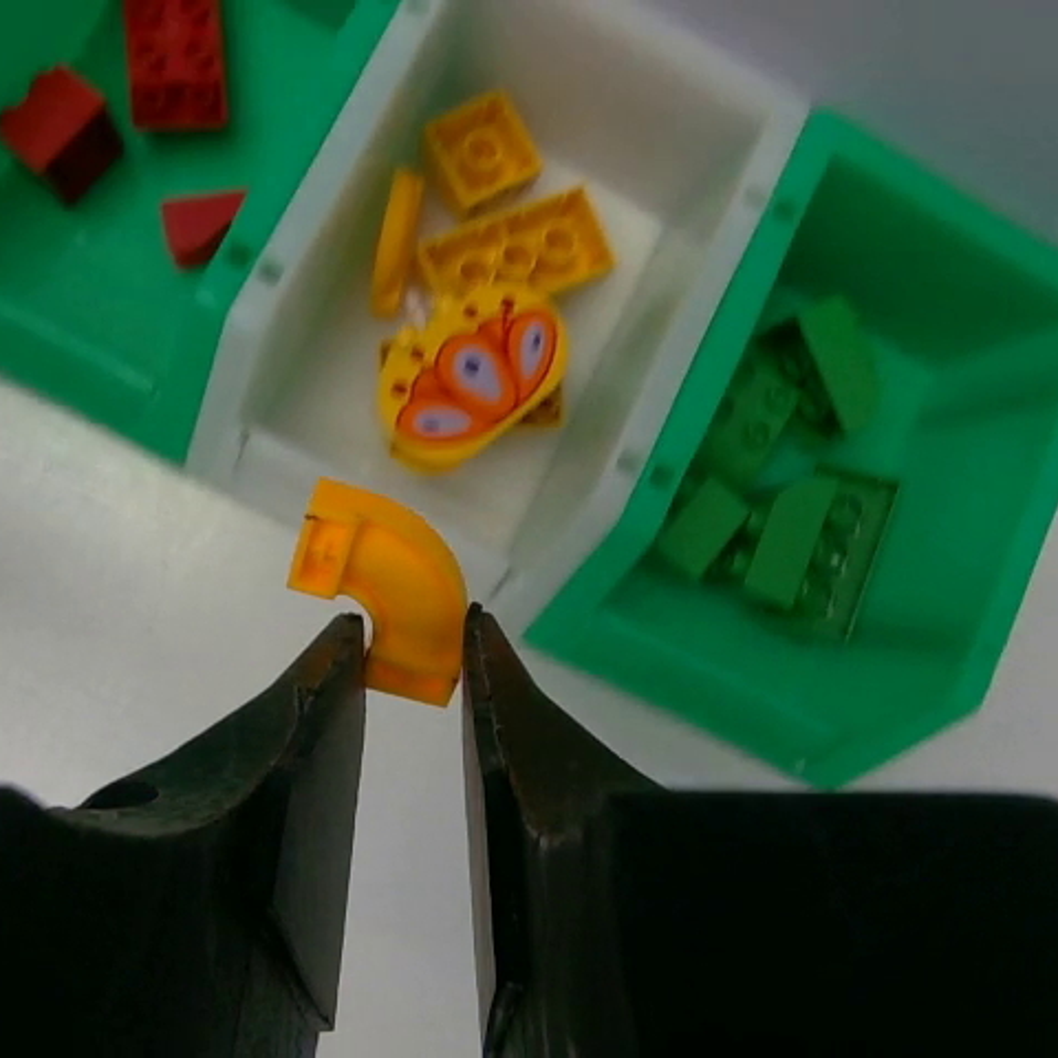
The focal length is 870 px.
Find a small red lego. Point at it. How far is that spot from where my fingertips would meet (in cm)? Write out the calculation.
Where the fingertips would meet: pixel (412, 632), depth ≈ 14.9 cm
Small red lego: pixel (60, 131), depth ≈ 27.2 cm
Forward = object depth - fingertip depth = 27.2 - 14.9 = 12.3 cm
Right of the fingertips ≈ -11.6 cm
Down from the fingertips ≈ -14.3 cm
Total distance = √(forward² + right² + down²) = √(12.3² + (-11.6)² + (-14.3)²) = 22.1 cm
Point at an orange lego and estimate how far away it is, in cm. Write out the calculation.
Location: (481, 155)
Opposite edges: (436, 176), (528, 130)
Size in the image = √((528 - 436)² + (176 - 130)²) = 103 px
True size ≈ 3.6 cm
Depth = focal length · true size / size in the image = 870 · 3.6 / 103 = 30.4 cm
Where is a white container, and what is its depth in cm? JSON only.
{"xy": [677, 137], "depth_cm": 28.2}
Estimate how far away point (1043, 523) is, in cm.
25.9
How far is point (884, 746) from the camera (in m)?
0.271
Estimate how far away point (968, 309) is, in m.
0.293
